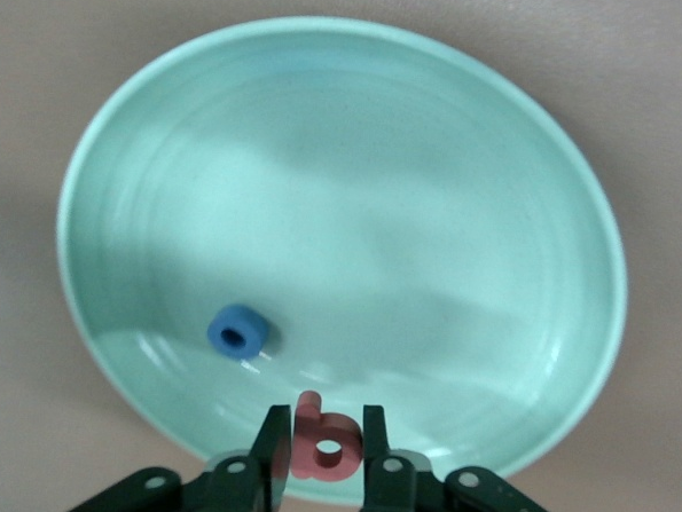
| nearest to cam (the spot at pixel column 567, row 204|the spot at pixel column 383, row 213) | spot at pixel column 567, row 204 |
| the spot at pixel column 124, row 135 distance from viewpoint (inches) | 5.7 |
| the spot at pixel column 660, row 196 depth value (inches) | 5.7 |
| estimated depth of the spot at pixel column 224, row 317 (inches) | 7.4 |
